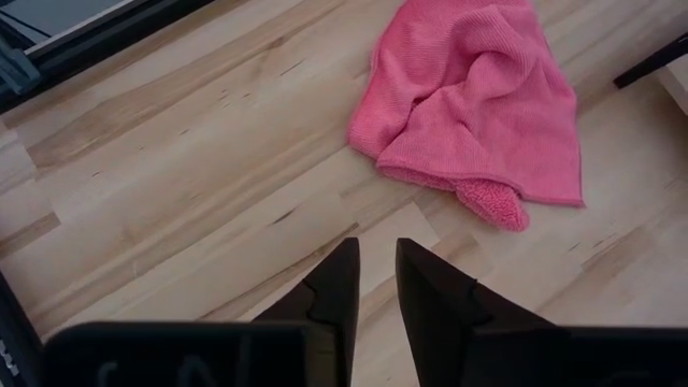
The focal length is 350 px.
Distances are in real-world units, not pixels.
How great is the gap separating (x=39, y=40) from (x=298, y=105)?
8.45 inches

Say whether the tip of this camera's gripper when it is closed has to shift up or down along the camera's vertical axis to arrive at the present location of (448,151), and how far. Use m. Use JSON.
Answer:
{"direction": "up", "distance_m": 0.056}

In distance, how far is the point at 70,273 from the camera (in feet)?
0.895

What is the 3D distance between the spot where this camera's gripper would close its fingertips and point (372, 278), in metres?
0.186

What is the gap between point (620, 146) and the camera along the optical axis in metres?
0.322

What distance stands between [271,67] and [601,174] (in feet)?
1.035

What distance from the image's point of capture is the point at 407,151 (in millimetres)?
278

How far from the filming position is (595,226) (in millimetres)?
309

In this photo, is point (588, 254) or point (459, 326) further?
point (588, 254)

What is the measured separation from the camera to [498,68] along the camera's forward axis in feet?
0.964

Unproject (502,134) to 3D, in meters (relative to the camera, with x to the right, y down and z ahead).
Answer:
(0.137, -0.055, 0.305)

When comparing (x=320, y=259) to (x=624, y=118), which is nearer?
(x=320, y=259)

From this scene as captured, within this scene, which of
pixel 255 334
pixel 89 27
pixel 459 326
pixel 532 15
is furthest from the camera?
pixel 532 15

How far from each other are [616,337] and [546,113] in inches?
12.80

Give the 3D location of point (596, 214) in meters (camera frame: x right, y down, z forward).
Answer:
(0.225, 0.016, 0.311)

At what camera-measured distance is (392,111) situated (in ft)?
0.940

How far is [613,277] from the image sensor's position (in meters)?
0.304

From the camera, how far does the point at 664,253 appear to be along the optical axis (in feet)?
1.020

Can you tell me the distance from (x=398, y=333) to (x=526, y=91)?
0.774ft

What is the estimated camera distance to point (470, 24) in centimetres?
28.8

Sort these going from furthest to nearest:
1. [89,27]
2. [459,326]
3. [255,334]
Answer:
[89,27], [459,326], [255,334]

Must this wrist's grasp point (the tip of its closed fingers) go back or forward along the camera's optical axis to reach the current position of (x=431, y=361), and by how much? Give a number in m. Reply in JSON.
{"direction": "back", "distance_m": 0.034}

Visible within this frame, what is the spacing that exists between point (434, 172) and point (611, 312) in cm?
20.2

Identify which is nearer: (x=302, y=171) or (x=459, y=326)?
(x=459, y=326)

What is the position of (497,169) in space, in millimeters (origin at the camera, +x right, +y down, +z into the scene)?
(117, -22, 270)

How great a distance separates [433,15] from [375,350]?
0.289 m

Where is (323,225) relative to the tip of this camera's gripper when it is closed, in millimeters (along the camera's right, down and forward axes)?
(-30, 4, 183)
